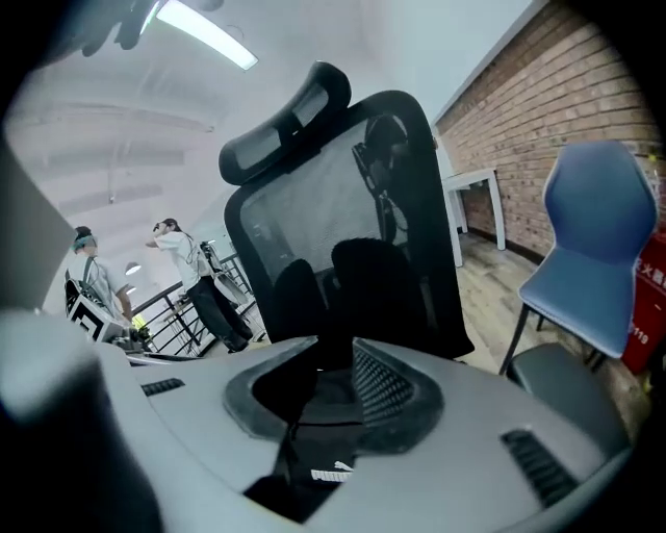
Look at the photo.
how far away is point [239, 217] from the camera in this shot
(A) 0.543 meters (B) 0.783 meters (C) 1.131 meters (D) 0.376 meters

(D)

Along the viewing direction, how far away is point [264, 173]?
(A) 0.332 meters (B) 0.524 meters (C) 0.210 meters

(A)

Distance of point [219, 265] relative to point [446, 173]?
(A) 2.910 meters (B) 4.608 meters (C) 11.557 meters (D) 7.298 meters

(A)

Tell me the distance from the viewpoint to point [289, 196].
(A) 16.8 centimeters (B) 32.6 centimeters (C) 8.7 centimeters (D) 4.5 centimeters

(B)

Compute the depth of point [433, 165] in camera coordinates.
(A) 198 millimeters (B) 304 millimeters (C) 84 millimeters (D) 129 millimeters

(A)

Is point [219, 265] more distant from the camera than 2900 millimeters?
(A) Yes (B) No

(B)

